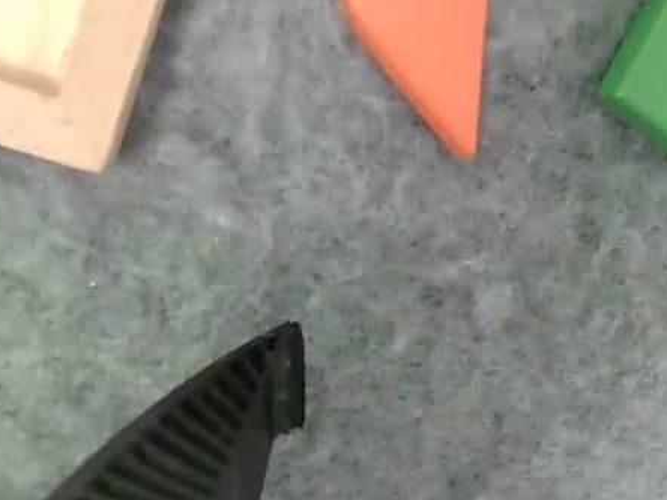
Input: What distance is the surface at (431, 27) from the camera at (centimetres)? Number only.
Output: 11.8
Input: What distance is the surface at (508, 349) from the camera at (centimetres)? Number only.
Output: 14.1
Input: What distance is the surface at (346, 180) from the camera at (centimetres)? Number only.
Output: 12.8
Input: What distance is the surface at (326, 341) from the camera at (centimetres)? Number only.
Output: 13.2
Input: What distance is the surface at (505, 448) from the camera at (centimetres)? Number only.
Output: 14.4
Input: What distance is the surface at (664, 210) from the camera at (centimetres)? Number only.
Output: 14.4
